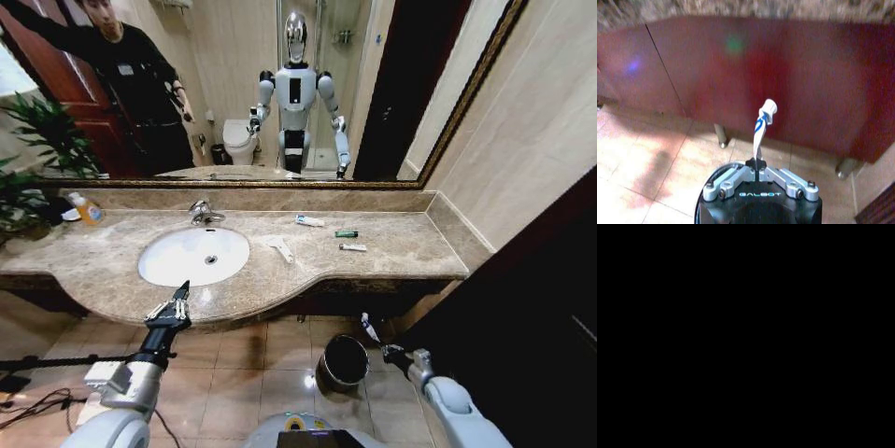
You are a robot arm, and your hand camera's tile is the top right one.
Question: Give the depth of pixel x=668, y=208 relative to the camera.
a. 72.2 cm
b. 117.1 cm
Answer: a. 72.2 cm

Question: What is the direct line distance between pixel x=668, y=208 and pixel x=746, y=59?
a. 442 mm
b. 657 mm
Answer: b. 657 mm

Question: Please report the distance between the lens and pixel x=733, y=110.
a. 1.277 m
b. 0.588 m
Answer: b. 0.588 m

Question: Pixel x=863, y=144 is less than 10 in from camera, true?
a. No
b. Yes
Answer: a. No

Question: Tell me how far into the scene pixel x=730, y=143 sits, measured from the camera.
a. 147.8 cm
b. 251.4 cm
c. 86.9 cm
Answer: c. 86.9 cm

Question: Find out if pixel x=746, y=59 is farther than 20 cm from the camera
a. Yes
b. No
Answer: a. Yes

